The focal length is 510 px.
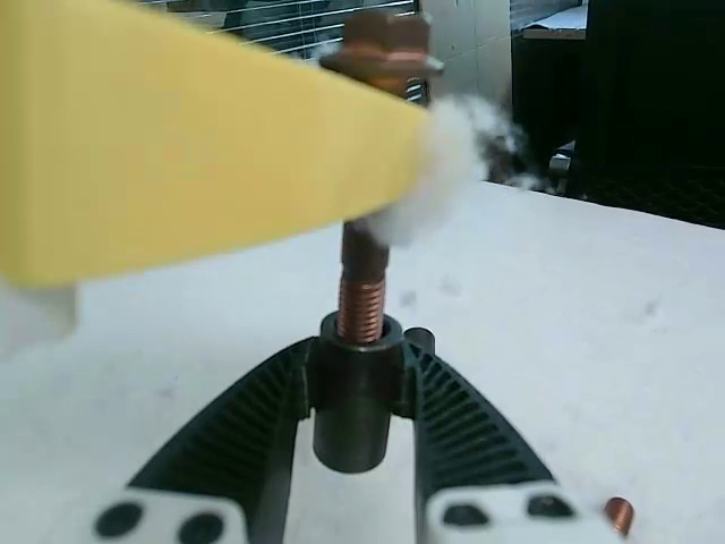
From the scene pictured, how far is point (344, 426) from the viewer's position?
12.1cm

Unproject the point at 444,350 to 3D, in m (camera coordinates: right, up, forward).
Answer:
(0.040, -0.044, 0.285)

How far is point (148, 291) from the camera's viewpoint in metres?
0.34

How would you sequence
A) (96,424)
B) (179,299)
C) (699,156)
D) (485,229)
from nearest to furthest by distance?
(96,424) < (179,299) < (485,229) < (699,156)

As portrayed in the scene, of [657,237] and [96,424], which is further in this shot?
[657,237]

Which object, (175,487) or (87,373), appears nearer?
(175,487)

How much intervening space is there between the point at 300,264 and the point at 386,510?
0.20m

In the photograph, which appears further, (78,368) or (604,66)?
(604,66)

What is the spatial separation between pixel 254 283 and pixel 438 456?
0.27 meters

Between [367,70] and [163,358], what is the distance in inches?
9.35

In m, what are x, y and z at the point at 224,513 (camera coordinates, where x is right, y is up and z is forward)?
(-0.021, -0.034, 0.072)

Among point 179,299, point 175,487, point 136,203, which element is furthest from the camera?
point 179,299

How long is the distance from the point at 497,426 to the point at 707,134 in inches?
27.68

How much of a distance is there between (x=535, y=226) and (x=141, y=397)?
1.018 ft

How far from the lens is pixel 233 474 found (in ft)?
0.27

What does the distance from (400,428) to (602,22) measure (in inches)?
25.21

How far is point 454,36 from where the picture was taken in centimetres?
127.2

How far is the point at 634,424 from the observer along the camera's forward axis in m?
0.24

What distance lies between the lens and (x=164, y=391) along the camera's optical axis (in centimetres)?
25.5

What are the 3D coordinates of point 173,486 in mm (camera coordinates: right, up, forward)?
(-31, -33, 79)

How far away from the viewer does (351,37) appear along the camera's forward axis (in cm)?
8.6

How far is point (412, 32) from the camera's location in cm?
8.4

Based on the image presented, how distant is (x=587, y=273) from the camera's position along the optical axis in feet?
1.15
